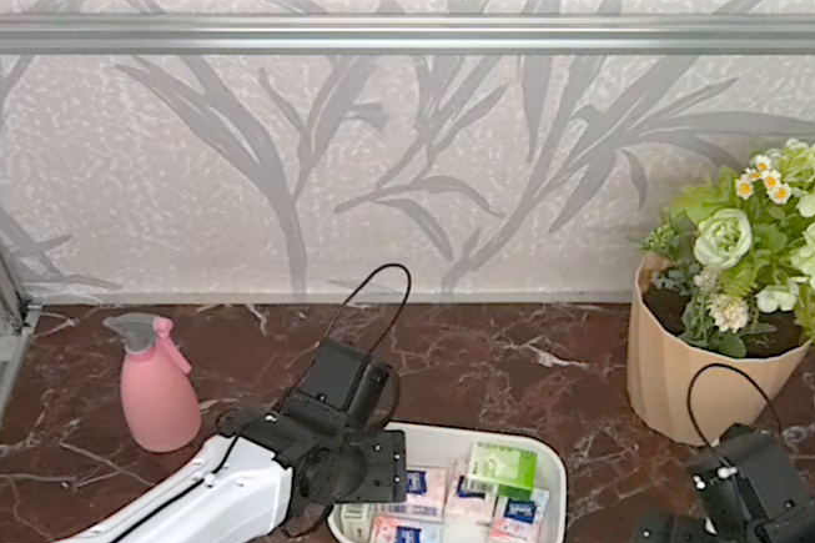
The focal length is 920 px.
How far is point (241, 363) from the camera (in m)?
1.162
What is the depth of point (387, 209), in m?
1.163
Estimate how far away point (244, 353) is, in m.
1.172
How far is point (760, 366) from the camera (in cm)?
93.6
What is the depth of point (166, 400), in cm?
105.3
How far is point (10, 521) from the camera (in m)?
1.020
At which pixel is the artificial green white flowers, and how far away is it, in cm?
(749, 244), 89.7 cm
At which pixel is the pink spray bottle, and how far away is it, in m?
(161, 410), 1.047 m
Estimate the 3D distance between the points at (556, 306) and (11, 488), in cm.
70.9
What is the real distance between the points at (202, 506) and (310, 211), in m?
0.662
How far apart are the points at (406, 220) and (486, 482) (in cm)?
38.0
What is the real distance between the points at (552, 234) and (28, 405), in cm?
69.4
